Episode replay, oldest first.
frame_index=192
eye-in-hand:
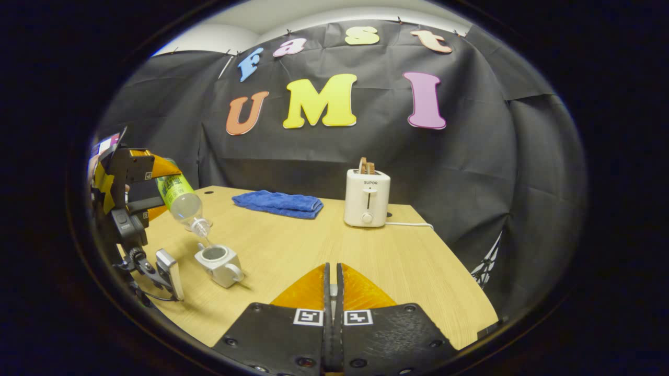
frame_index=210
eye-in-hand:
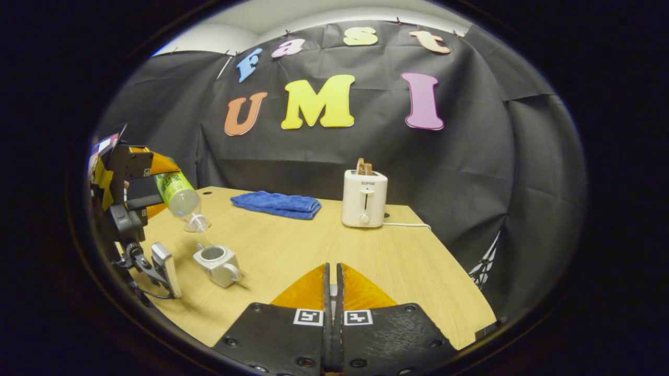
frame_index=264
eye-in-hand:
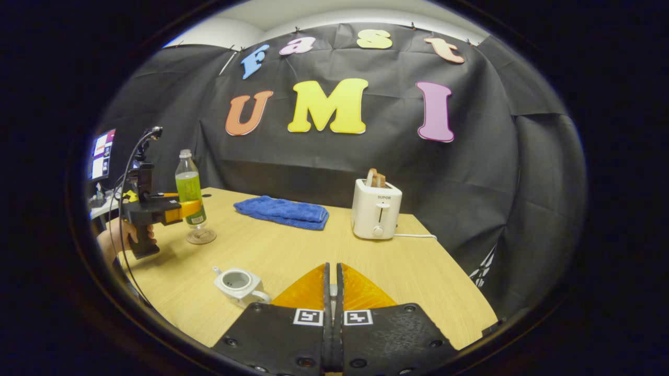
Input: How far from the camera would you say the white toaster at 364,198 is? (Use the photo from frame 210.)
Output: ~46.1 centimeters
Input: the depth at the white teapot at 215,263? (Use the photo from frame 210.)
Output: ~17.4 centimeters
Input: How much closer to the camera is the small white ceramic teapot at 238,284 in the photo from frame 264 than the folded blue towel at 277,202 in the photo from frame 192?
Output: 40.4 centimeters
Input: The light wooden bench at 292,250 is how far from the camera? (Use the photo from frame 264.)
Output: ~38.7 centimeters
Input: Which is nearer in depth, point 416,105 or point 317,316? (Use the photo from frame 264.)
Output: point 317,316
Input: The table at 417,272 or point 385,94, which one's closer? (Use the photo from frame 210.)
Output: the table at 417,272
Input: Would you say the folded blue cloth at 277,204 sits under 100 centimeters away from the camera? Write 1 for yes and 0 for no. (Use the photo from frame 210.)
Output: 1
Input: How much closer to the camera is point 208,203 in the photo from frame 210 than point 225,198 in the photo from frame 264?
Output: 13.9 centimeters
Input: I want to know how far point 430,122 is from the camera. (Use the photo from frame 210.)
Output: ~52.0 centimeters
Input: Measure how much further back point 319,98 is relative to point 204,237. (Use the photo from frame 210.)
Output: ~33.6 centimeters
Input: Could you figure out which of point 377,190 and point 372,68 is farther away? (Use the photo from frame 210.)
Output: point 372,68
